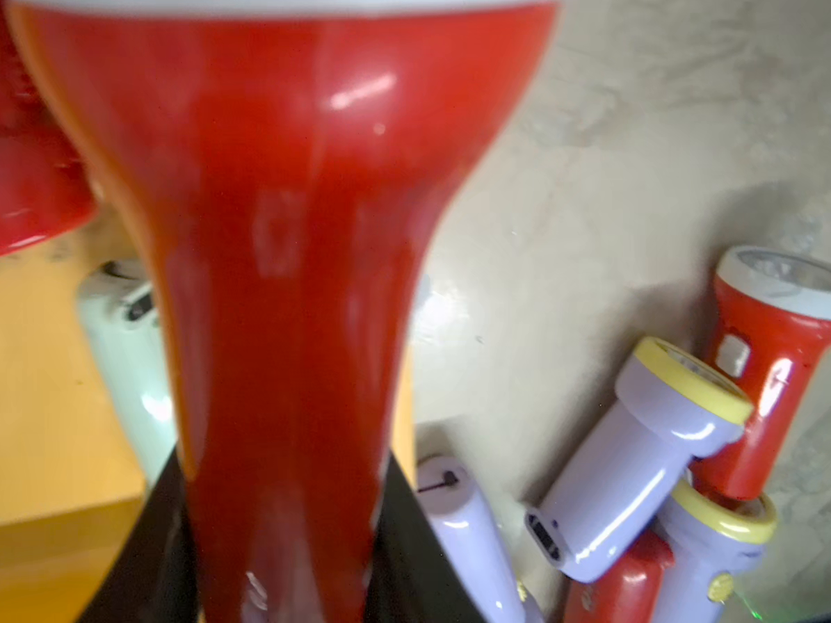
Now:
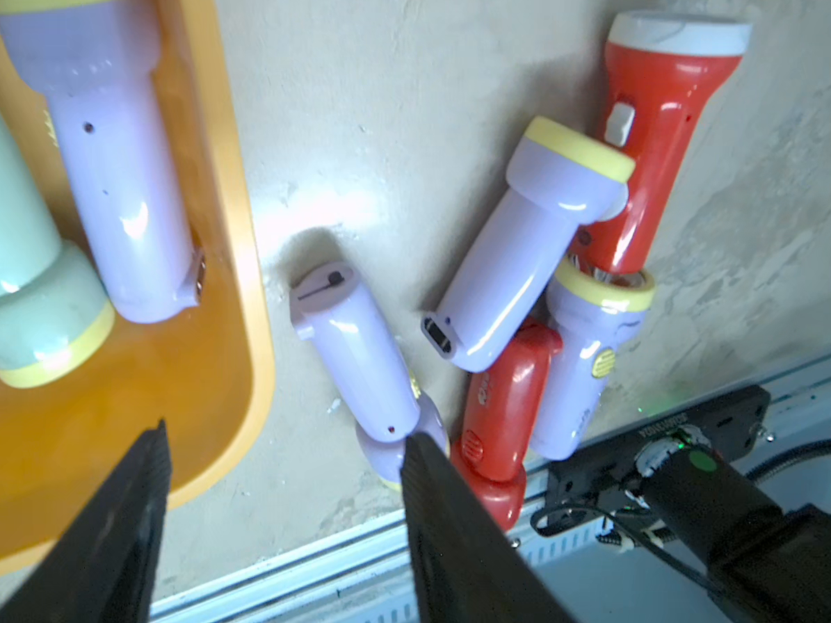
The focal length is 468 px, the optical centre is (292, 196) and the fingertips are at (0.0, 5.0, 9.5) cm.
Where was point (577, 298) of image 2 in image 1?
[691, 518]
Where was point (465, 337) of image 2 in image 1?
[574, 546]
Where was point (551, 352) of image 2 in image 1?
[663, 565]
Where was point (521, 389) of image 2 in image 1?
[631, 601]
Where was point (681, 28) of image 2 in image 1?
[797, 290]
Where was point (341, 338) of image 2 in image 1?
[455, 539]
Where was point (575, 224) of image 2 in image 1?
[688, 454]
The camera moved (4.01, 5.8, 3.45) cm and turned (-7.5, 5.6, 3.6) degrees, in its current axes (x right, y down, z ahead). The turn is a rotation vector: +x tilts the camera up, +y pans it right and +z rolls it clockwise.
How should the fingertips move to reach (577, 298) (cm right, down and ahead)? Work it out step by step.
In image 1: (691, 518)
Lens distortion: small, but non-square pixels can throw off triangulation
Depth ≈ 24.9 cm
Right of the camera ≈ 15.2 cm
Down from the camera ≈ 5.1 cm
Offset = (right, down, depth) - fingertips = (15.2, 5.1, 24.9) - (0.0, 5.0, 9.5) = (15.2, 0.1, 15.4) cm
If I closed now, would that point be between the fingertips? no
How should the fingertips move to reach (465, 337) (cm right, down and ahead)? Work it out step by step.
In image 1: (574, 546)
Lens distortion: small, but non-square pixels can throw off triangulation
Depth ≈ 23.4 cm
Right of the camera ≈ 8.7 cm
Down from the camera ≈ 6.6 cm
Offset = (right, down, depth) - fingertips = (8.7, 6.6, 23.4) - (0.0, 5.0, 9.5) = (8.7, 1.6, 13.9) cm
If I closed now, would that point be between the fingertips? no
